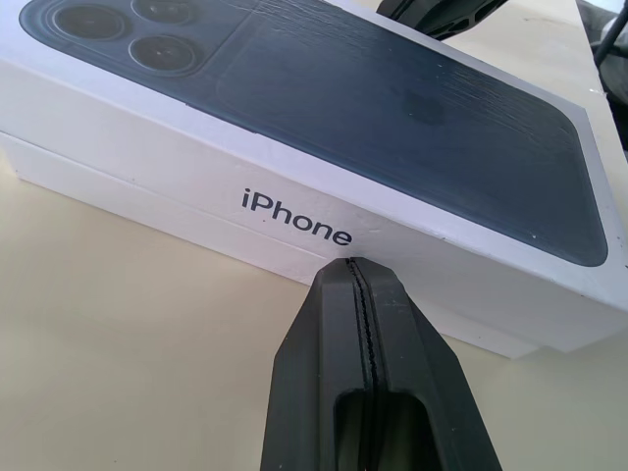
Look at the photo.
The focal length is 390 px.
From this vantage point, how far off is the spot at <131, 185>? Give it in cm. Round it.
10 centimetres
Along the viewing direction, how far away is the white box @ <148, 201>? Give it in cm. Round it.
10 centimetres
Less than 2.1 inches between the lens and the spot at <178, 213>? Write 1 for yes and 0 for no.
0
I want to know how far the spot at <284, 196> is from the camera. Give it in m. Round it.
0.09 metres
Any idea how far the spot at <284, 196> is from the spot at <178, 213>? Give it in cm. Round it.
4 centimetres
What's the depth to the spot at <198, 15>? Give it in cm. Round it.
11 centimetres
